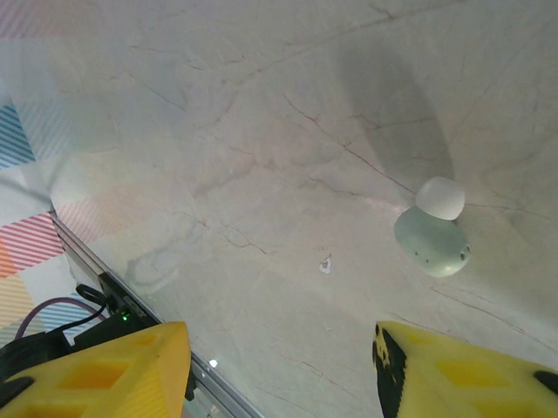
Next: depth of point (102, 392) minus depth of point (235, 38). -0.072 meters.
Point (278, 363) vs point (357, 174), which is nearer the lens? Point (357, 174).
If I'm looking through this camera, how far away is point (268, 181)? 0.150 meters.
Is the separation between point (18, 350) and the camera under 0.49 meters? Yep.
